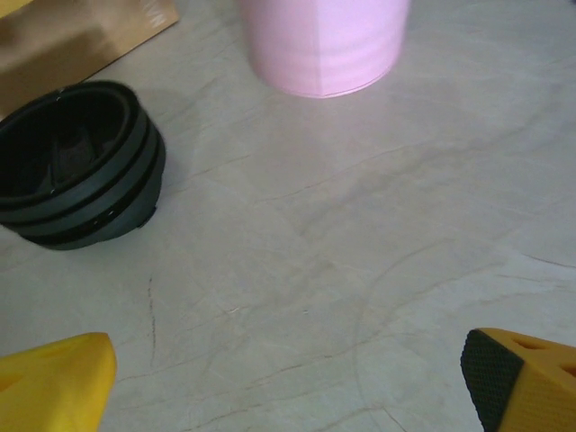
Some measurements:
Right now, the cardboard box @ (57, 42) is 0.248 m from the gripper tips.
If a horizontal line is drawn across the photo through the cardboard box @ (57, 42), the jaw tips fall below it.
